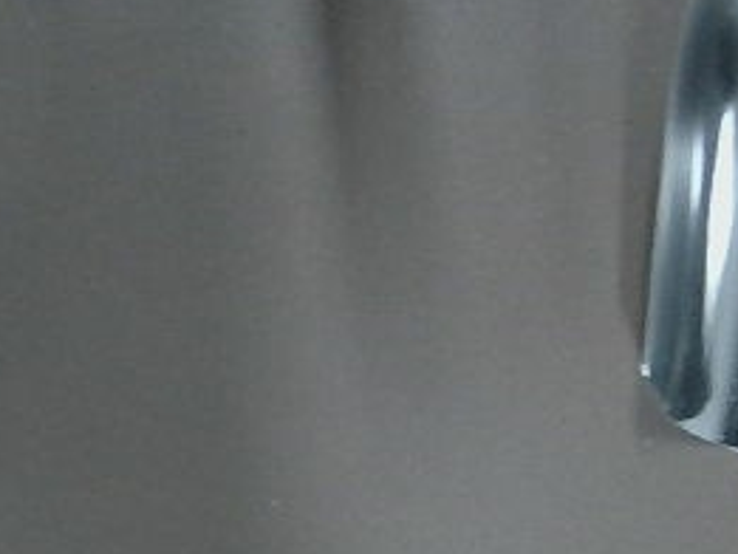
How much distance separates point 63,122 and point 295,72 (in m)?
0.06

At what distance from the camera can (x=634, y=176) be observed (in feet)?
1.10

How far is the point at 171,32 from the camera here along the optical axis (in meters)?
0.34

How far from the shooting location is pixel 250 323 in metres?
0.34

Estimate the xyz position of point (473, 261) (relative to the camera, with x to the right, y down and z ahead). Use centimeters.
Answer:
(2.7, -0.4, 33.7)

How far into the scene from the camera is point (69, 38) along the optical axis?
34.4cm

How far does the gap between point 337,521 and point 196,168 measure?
3.88 inches

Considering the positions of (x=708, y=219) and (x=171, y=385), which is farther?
(x=171, y=385)

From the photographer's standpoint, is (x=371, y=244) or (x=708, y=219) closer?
(x=708, y=219)

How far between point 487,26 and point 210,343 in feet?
0.35

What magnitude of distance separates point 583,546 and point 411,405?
0.190ft

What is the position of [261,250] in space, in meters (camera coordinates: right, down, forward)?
(-0.028, -0.007, 0.340)

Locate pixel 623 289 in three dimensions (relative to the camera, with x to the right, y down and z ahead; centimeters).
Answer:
(6.5, 0.3, 33.5)

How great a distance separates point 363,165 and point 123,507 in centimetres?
10.9

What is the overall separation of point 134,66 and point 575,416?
0.14 m

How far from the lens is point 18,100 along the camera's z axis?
0.34 metres

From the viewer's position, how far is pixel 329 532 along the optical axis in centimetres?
33.7

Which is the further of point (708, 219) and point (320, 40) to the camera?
point (320, 40)

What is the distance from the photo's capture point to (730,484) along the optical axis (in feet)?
1.09

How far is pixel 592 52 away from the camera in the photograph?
337 mm

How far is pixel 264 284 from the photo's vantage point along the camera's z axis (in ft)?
1.11
